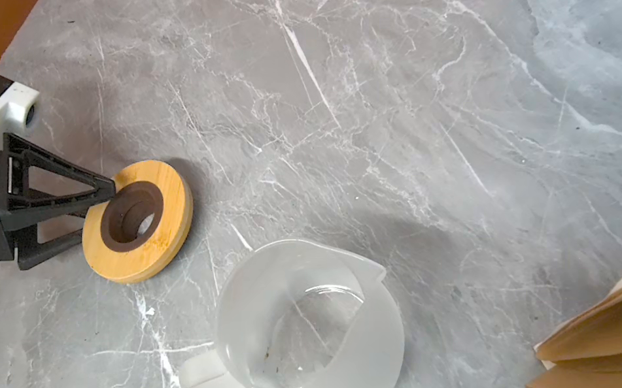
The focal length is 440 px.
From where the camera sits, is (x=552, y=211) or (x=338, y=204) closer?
(x=552, y=211)

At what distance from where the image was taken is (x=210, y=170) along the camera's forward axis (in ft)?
1.283

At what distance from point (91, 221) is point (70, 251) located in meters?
0.056

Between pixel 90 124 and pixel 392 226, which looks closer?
pixel 392 226

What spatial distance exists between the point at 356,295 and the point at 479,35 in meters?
0.217

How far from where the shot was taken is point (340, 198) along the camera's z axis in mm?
336

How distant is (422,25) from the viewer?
388mm

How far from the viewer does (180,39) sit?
1.601 ft

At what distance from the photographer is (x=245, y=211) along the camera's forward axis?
1.177 ft

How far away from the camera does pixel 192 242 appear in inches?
14.26

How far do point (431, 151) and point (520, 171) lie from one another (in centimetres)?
6.2

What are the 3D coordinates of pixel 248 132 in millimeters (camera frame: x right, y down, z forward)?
(-55, -49, 397)

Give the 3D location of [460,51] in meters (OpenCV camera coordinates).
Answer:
(0.117, -0.103, 0.362)

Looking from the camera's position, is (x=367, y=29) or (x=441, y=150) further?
(x=367, y=29)

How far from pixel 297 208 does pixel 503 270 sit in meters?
0.154

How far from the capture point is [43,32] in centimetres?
59.0

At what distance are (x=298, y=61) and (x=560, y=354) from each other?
30.6 centimetres

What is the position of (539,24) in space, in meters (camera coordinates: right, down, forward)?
(0.173, -0.118, 0.350)

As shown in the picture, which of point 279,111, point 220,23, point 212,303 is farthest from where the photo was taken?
point 220,23

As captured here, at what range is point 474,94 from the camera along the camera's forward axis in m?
0.340

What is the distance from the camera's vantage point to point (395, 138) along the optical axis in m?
0.345

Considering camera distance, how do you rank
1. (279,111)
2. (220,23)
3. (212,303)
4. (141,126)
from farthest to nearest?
(220,23)
(141,126)
(279,111)
(212,303)

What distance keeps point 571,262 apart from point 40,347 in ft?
1.343
